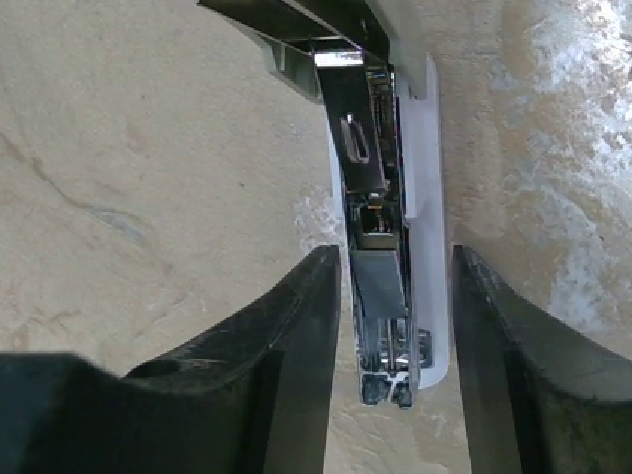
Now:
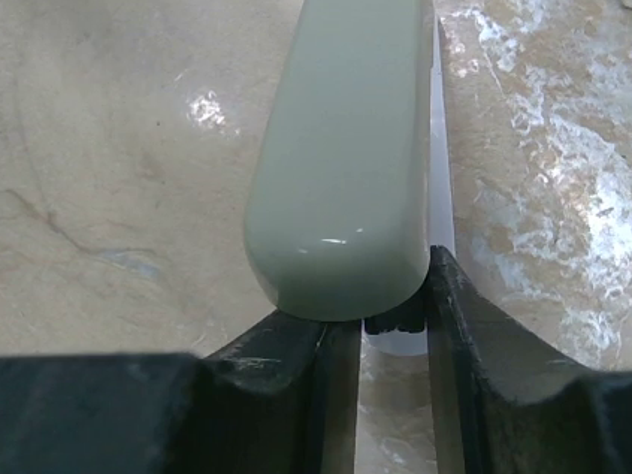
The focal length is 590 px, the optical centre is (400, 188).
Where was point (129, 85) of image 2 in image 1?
[112, 47]
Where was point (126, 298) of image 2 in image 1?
[112, 253]
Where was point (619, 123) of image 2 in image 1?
[607, 206]
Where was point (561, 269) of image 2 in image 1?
hidden
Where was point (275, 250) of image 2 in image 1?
moved
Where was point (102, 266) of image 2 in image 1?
[89, 221]
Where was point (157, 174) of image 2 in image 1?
[142, 147]
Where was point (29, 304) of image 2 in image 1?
[21, 238]
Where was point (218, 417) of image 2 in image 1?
on the gripper
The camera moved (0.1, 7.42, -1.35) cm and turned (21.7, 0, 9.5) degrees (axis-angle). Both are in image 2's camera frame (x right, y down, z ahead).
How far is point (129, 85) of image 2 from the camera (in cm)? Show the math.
In image 1: (112, 47)
Lens distortion: small
Without the rotation = (112, 47) rotated by (-21.7, 0, -9.5) degrees = (112, 322)
Disparity in y = 322 - 85 = 237 px
Pixels from centre = 322 - 188 = 134 px
Depth = (focal length * move down - pixels from centre * move ahead) / disparity = (590 * 7.42 - 134 * (-1.35)) / 237 = (4377.8 - (-180.9)) / 237 = 4558.7 / 237 = 19.2 cm
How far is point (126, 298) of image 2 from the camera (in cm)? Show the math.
In image 1: (112, 253)
Lens distortion: small
Without the rotation = (112, 253) rotated by (-21.7, 0, -9.5) degrees = (108, 558)
Disparity in y = 558 - 298 = 260 px
Pixels from centre = 558 - 188 = 370 px
Depth = (focal length * move down - pixels from centre * move ahead) / disparity = (590 * 7.42 - 370 * (-1.35)) / 260 = (4377.8 - (-499.5)) / 260 = 4877.3 / 260 = 18.8 cm
